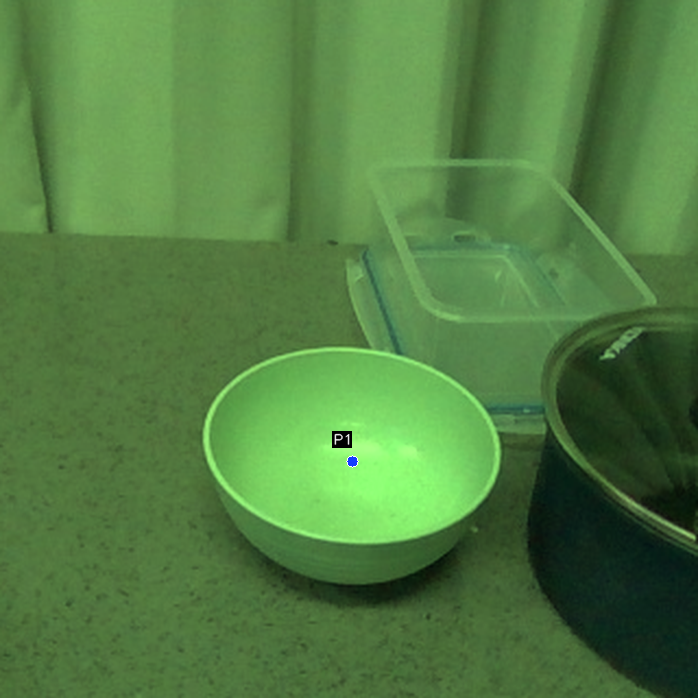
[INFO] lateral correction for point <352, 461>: right
